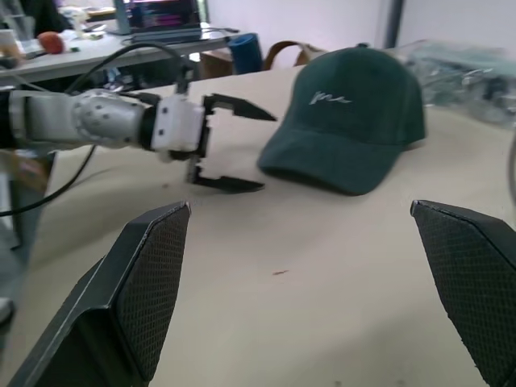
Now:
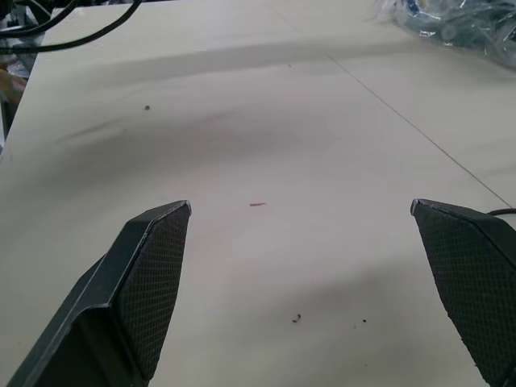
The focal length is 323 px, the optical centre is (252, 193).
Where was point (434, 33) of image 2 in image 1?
hidden
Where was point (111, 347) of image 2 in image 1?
on the gripper
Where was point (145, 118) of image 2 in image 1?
[165, 196]
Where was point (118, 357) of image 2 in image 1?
on the gripper
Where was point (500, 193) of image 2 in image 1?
hidden
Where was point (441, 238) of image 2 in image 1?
on the gripper
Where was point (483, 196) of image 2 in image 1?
hidden
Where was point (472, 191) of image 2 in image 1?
hidden
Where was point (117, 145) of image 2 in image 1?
hidden
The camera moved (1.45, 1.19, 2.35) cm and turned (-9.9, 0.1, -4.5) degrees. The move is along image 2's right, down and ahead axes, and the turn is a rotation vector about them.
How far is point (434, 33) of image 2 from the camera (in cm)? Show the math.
In image 1: hidden, so can't triangulate
Estimated depth ≈ 51.2 cm
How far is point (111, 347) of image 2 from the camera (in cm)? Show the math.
In image 1: it moves with the camera, so can't triangulate
Estimated depth ≈ 6.1 cm
